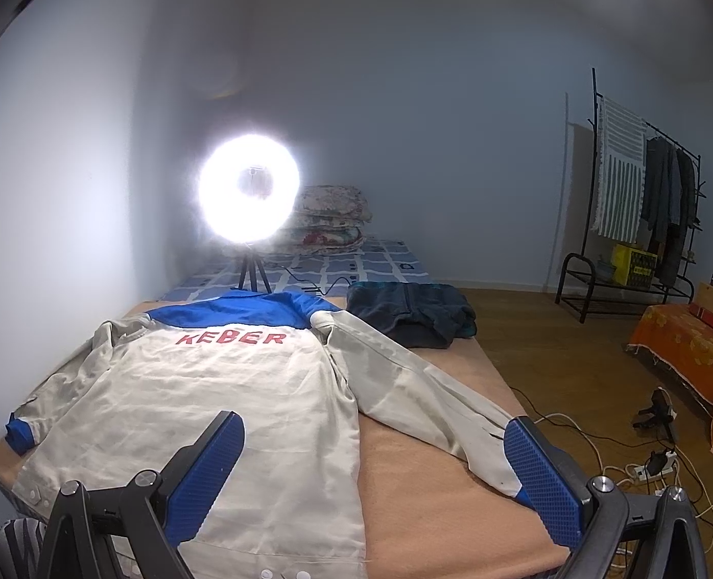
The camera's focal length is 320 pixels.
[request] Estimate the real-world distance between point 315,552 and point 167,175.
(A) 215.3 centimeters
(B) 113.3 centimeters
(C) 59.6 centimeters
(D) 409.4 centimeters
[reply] B
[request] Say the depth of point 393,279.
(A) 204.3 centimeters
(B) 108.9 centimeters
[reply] B
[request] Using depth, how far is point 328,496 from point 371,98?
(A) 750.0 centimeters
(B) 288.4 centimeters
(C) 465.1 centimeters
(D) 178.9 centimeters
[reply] D
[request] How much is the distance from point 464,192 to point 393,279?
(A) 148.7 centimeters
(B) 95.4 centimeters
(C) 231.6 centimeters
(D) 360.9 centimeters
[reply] B
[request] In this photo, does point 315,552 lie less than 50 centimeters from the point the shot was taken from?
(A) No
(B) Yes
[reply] B
